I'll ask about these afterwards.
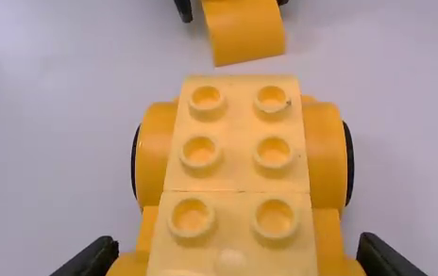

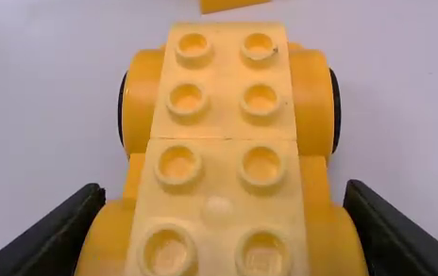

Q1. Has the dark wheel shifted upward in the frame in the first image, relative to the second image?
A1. no

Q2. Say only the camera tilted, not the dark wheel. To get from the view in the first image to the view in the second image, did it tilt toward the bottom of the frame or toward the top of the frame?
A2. toward the bottom of the frame

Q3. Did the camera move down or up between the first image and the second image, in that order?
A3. down

